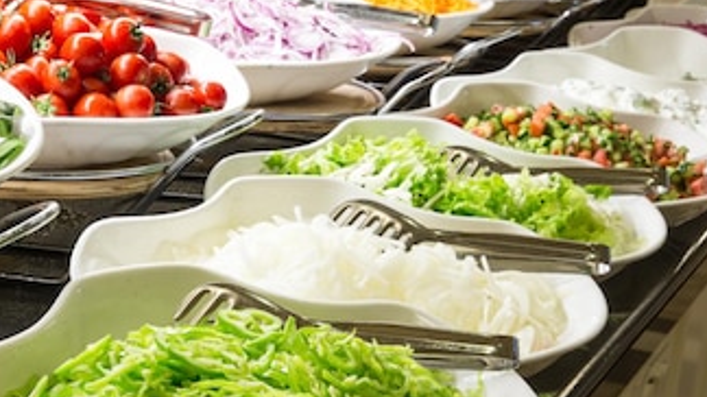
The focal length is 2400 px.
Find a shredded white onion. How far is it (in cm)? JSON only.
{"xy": [391, 278], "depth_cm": 148.7}
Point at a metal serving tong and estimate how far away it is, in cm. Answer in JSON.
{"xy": [369, 330], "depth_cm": 136.7}
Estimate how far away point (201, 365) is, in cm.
124.4
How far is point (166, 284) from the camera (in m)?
1.403
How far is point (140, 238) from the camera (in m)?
1.574
